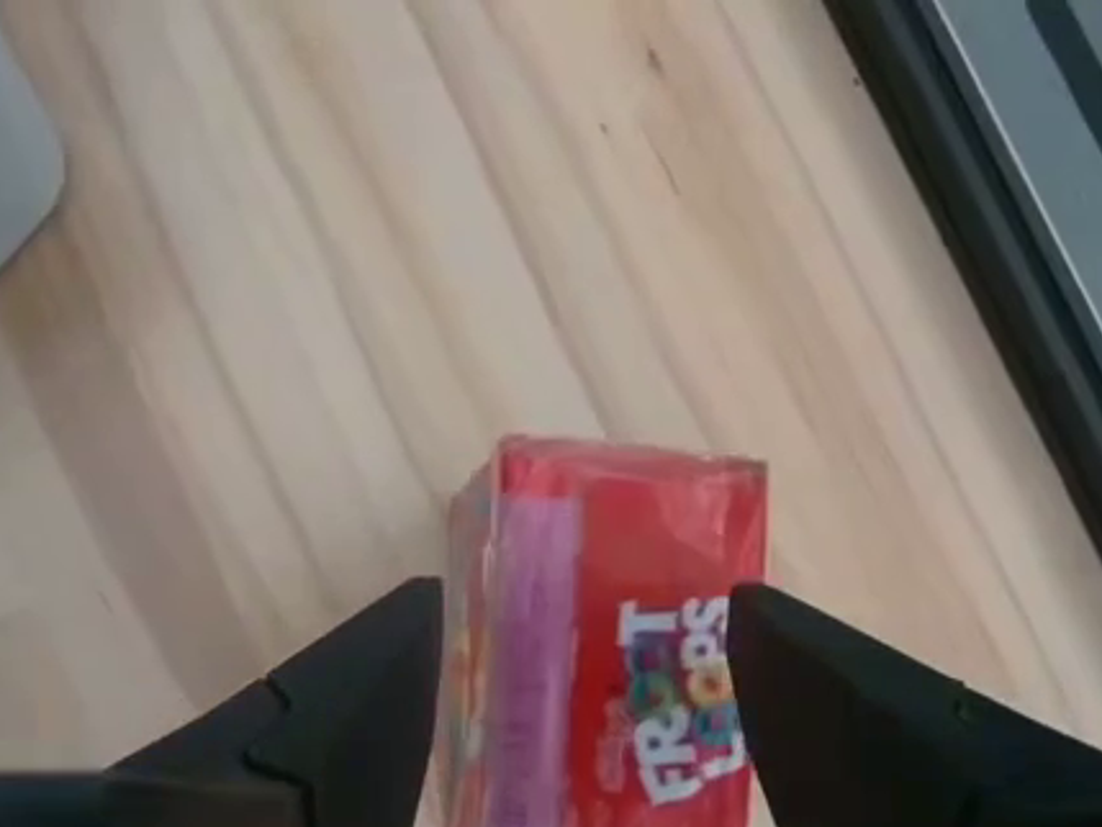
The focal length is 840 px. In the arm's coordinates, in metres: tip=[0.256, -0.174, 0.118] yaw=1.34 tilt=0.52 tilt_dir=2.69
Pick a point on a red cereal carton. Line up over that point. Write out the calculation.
Red cereal carton: pixel (610, 669)
Spot straight below the gripper: (592, 608)
Error right in the picture ≈ 0.003 m
Error up in the picture ≈ -0.009 m
Picture right, in the arm's axes = (cos(yaw), sin(yaw)) = (cos(1.34), sin(1.34)) = (0.229, 0.973)
Picture up, in the arm's axes = (-sin(yaw), cos(yaw)) = (-0.973, 0.229)
Move = error right * picture right + error up * picture up = 0.003 * (0.229, 0.973) + (-0.009) * (-0.973, 0.229) = (0.009, 0.001) m
Goal = tip + move = (0.256, -0.174) + (0.009, 0.001) = (0.265, -0.173) m
Distance to move = sqrt(0.009^2 + 0.001^2) = 0.009 m
Already lined up (within 0.02 m)? 0.009 < 0.02, so yes
